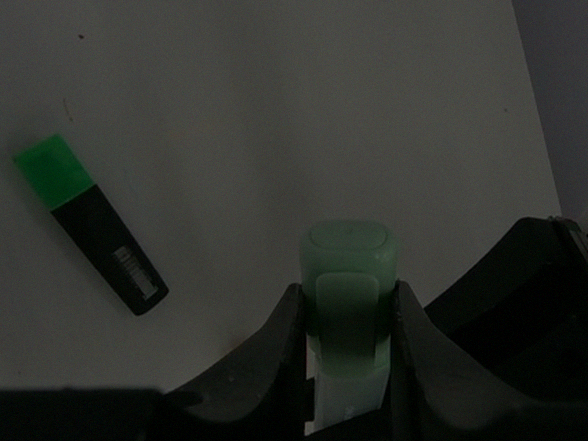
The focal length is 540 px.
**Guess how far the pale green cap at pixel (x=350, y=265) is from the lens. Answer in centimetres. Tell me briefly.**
Approximately 12.9 centimeters.

